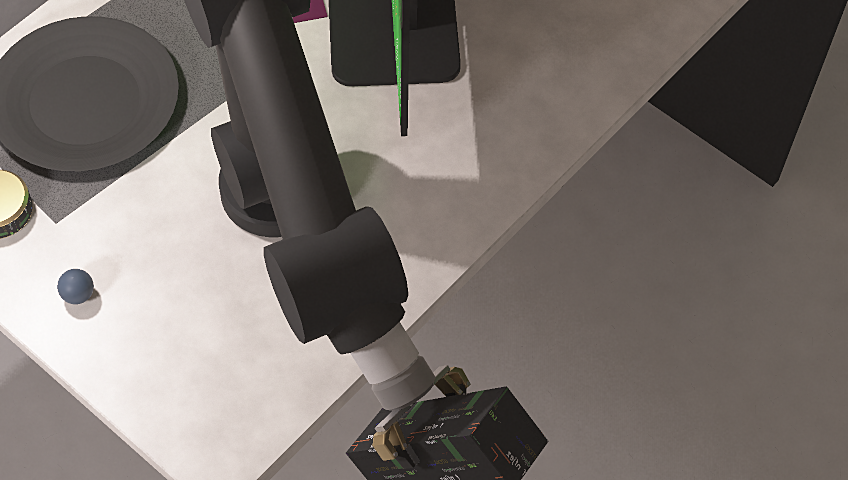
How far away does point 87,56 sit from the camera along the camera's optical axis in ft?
6.883

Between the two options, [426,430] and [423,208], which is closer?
[426,430]

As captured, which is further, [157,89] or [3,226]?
[157,89]

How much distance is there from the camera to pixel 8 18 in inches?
104.66

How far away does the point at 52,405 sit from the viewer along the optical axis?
2849 millimetres

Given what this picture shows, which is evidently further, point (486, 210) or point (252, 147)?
point (486, 210)

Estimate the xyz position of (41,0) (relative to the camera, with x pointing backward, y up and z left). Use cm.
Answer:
(-269.9, 40.5, 64.7)

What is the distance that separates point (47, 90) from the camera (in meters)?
2.069

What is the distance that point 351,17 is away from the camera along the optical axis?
213.2 centimetres

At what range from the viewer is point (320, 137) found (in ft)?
5.307

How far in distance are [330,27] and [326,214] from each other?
60.0 cm

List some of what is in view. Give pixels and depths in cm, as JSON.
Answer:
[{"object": "box", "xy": [458, 439], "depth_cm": 155.4}]

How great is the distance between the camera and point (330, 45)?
211.0 cm

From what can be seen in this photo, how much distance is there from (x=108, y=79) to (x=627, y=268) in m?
1.256

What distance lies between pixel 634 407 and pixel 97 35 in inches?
49.22

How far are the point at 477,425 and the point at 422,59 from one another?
2.278 ft

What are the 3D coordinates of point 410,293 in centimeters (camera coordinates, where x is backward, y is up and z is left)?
(-193.0, -6.5, 1.6)

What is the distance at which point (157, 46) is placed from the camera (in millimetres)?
2088
